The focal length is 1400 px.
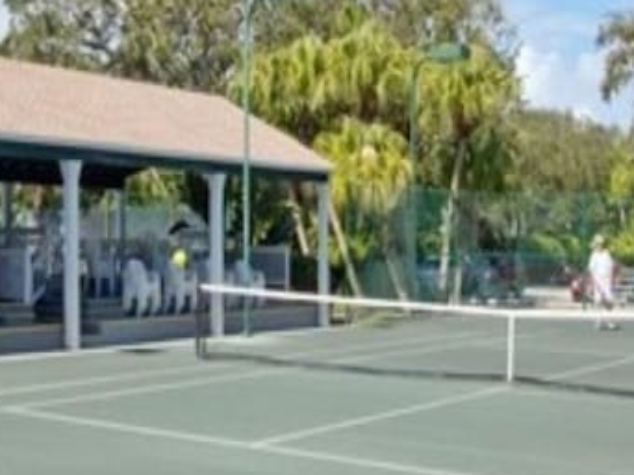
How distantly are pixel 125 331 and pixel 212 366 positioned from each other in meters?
5.16

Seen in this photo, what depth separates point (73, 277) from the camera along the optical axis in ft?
77.0

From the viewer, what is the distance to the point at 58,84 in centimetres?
2859

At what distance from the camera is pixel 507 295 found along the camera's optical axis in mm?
39011

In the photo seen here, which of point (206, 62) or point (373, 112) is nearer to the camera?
point (373, 112)

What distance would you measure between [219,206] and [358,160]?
25.8ft

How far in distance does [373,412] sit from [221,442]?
2.81m

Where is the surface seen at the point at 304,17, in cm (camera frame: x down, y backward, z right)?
(-874, -5595, -48)

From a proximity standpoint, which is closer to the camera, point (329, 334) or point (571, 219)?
point (329, 334)

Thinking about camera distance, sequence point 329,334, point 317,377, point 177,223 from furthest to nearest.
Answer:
point 177,223 → point 329,334 → point 317,377

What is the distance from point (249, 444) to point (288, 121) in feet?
80.3

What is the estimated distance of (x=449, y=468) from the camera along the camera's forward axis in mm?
11631

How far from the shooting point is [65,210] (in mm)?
23400

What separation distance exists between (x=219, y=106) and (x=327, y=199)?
421cm

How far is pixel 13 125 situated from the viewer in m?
23.0

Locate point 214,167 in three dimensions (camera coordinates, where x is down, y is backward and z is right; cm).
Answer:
(-136, -2743, -202)

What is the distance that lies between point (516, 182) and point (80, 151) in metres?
22.1

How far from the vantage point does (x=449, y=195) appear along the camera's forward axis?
37.1 m

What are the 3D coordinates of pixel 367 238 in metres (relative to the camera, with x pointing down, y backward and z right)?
(0.02, -34.72, 1.27)

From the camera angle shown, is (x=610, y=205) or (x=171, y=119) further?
(x=610, y=205)

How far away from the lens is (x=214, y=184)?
1094 inches

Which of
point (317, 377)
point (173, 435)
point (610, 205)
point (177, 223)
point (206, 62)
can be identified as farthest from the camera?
point (206, 62)

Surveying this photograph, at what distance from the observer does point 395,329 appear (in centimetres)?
3040
